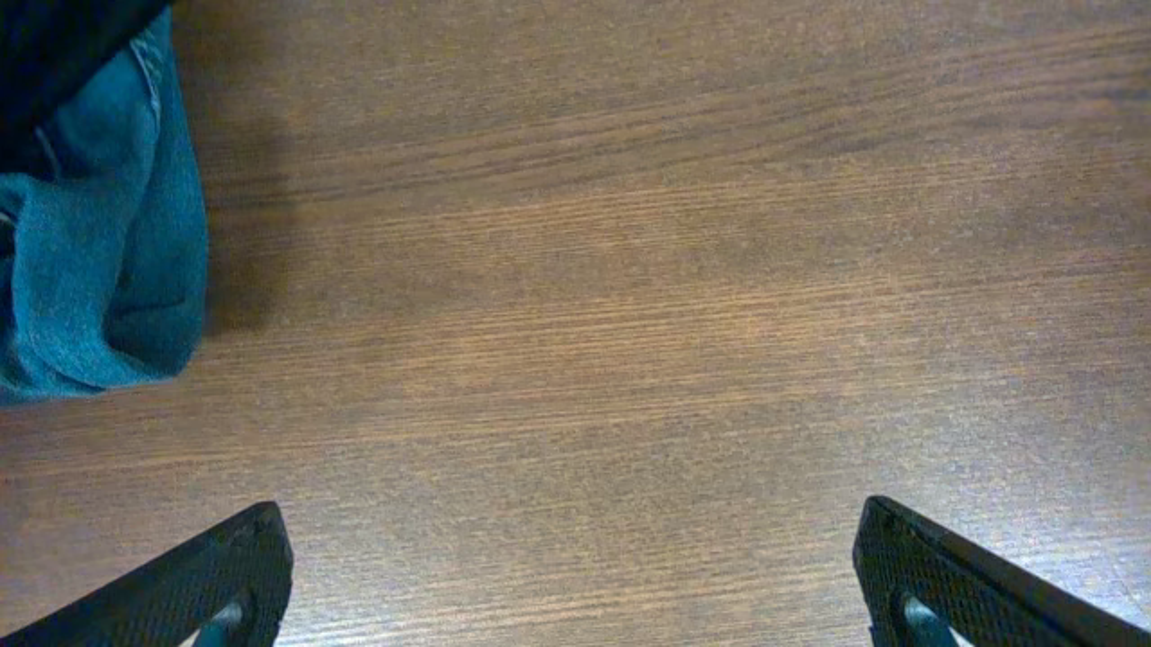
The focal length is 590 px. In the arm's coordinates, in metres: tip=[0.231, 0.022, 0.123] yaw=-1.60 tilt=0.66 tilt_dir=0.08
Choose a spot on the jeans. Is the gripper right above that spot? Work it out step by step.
Jeans: pixel (99, 234)
Going straight down, the gripper lands at: (603, 481)
Gap right in the picture ~ -0.170 m
Gap up in the picture ~ 0.082 m
Picture right, in the arm's axes = (cos(yaw), sin(yaw)) = (cos(-1.60), sin(-1.60)) = (-0.029, -1.000)
Picture up, in the arm's axes = (-sin(yaw), cos(yaw)) = (1.000, -0.029)
Move = gap right * picture right + gap up * picture up = -0.170 * (-0.029, -1.000) + 0.082 * (1.000, -0.029) = (0.087, 0.168) m
New position = tip + move = (0.231, 0.022) + (0.087, 0.168) = (0.318, 0.190) m
Distance to move = sqrt(0.087**2 + 0.168**2) = 0.189 m
Lined up (within 0.02 m)? 0.189 >= 0.02, so no
